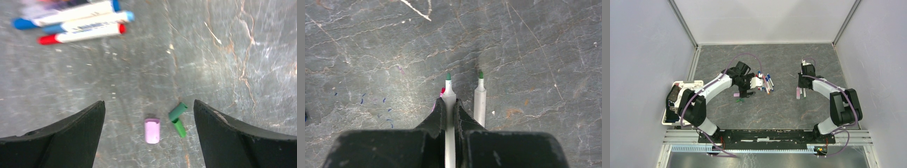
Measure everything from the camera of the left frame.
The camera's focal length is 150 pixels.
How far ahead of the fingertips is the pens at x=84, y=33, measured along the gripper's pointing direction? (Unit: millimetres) 93 mm
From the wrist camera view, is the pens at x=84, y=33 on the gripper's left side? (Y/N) Y
